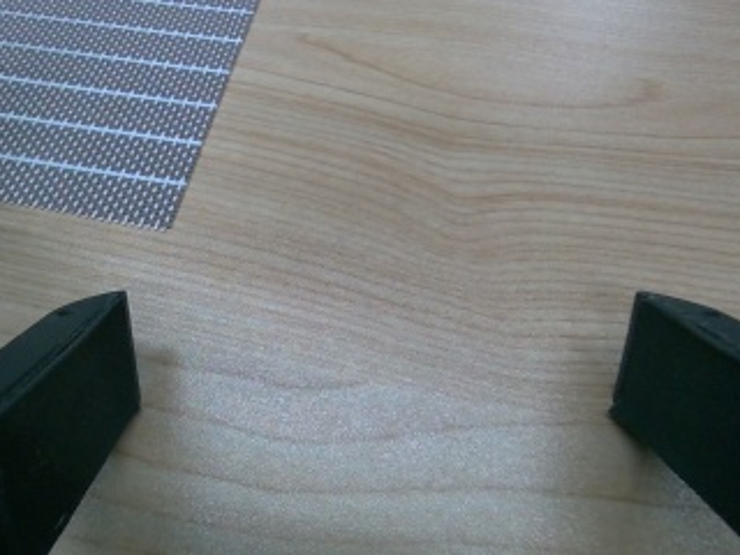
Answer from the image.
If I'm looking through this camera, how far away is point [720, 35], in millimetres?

152

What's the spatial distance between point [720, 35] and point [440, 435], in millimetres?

144

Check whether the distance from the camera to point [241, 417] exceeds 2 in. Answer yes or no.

Yes

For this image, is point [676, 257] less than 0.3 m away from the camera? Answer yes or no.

Yes

